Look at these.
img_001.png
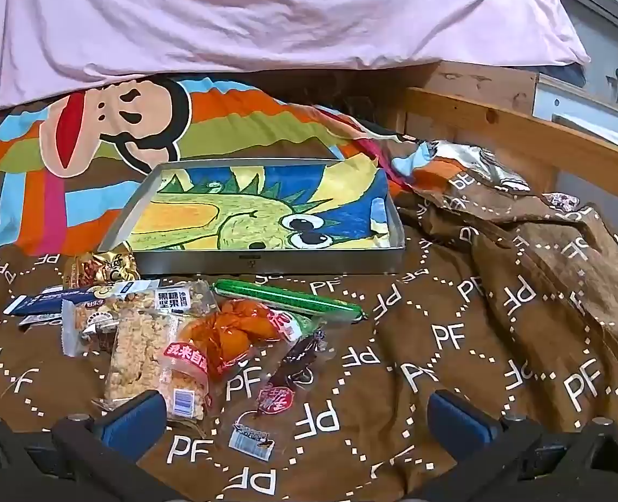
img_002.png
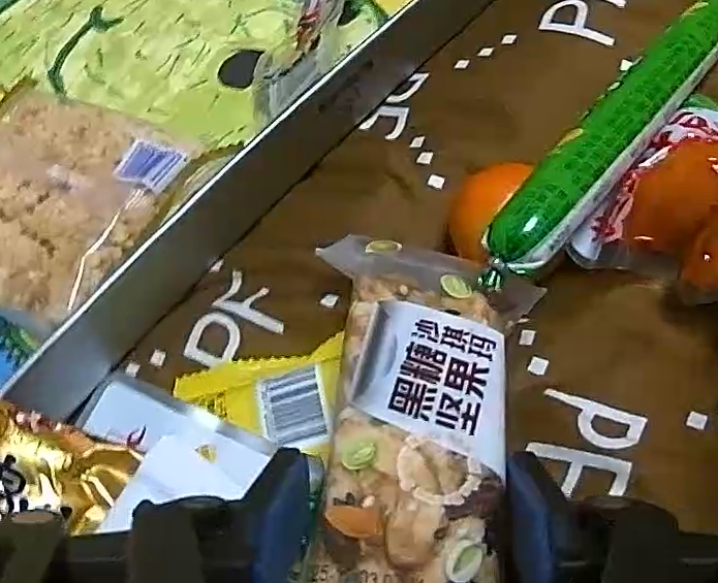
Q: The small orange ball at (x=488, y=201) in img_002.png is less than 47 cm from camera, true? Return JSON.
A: {"value": true}
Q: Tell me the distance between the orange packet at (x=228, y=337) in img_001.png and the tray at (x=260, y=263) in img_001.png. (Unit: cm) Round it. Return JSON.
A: {"value_cm": 14}
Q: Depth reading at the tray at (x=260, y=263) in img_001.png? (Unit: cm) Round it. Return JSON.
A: {"value_cm": 44}
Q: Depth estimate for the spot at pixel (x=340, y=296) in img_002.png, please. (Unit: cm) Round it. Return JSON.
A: {"value_cm": 21}
